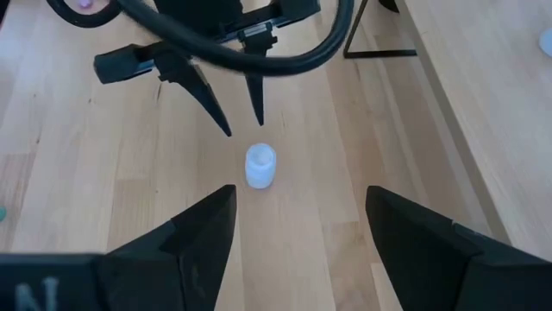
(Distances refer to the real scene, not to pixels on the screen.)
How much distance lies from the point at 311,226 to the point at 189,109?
0.720 ft

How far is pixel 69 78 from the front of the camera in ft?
1.234

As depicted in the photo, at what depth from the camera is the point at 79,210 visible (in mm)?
306

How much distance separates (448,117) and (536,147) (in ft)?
0.223

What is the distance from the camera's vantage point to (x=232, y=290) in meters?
0.286

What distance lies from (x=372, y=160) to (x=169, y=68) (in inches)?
10.47

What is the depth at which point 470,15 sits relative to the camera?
0.900 ft

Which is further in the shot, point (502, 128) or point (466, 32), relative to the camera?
point (466, 32)

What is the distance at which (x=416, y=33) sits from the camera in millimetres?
261

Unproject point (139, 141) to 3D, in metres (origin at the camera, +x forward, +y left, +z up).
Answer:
(0.346, 0.173, 0.015)

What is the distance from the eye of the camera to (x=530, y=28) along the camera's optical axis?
0.273 metres

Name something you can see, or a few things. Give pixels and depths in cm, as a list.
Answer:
- bottle (261,166): 28.4 cm

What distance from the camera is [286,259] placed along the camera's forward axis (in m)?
0.303

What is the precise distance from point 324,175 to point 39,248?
0.323 m

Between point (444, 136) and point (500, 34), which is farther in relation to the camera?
point (444, 136)

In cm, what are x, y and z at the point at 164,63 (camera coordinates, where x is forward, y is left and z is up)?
(21.5, 8.8, 6.9)

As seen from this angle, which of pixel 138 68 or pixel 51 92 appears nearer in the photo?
pixel 138 68

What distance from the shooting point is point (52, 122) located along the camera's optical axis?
34.7 cm
